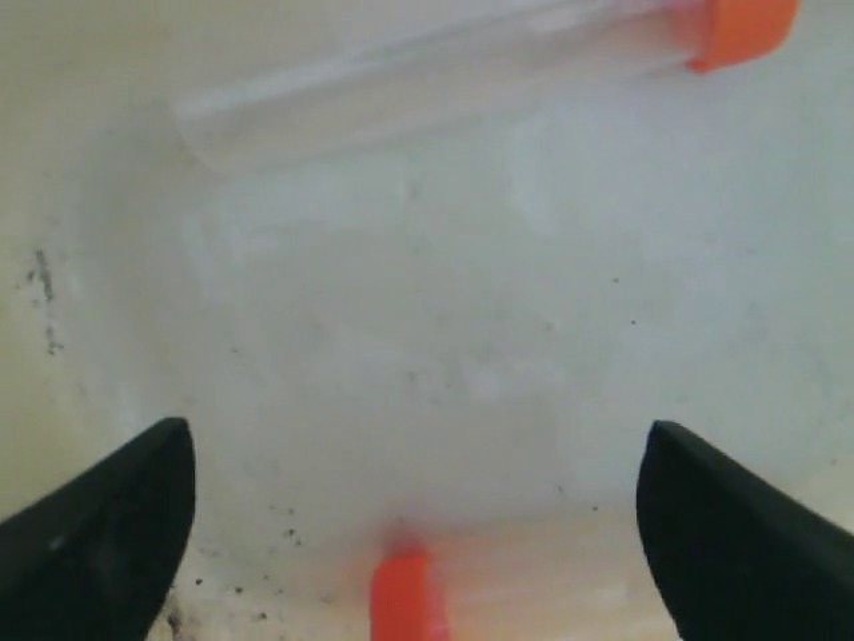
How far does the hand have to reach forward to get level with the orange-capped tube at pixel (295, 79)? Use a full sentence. The axial distance from the jaws to the orange-capped tube at pixel (295, 79) is 1.5in.
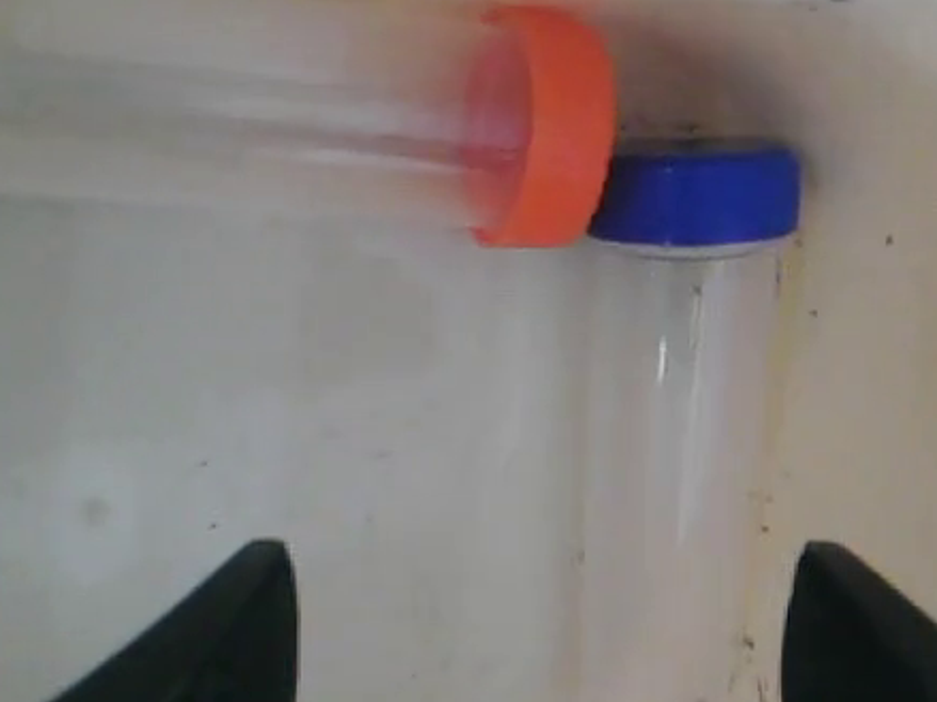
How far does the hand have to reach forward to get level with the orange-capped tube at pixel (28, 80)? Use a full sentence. The axial distance from the jaws to the orange-capped tube at pixel (28, 80) is 1.7in.
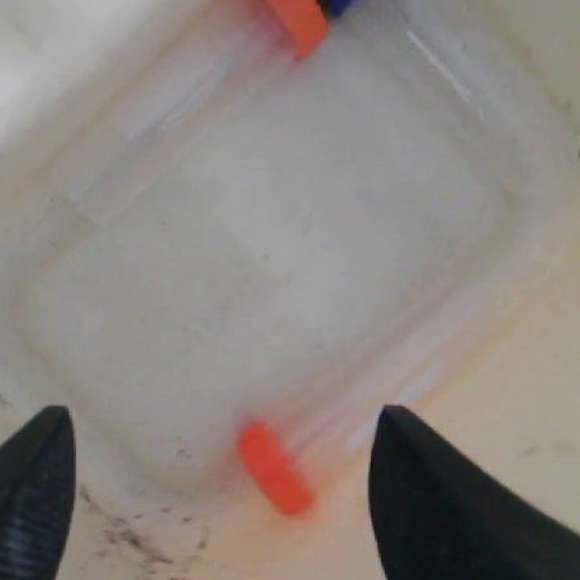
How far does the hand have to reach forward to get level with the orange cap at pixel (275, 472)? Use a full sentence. The axial distance from the jaws to the orange cap at pixel (275, 472) is 4.2in.
